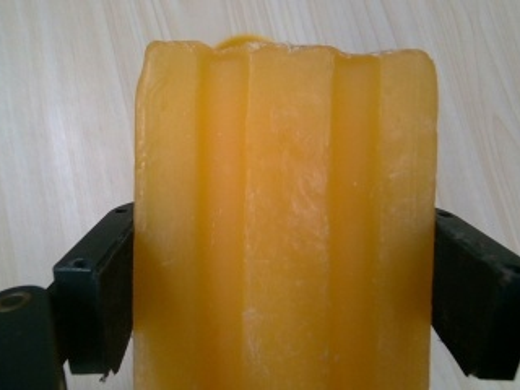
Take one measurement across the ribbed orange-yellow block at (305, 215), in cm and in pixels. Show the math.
Real size ≈ 6.5 cm
Edge pixels: (135, 213), (433, 218)
Size in the image = √((433 - 135)² + (218 - 213)²) = 298 px
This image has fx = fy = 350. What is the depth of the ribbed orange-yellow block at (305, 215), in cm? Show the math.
Depth = focal length × real size / size in the image = 350 × 6.5 / 298 = 7.6 cm
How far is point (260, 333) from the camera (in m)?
0.076
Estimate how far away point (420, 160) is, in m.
0.076
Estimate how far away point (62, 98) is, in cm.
22.1
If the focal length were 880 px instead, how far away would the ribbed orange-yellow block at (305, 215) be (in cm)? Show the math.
Depth = focal length × real size / size in the image = 880 × 6.5 / 298 = 19.2 cm
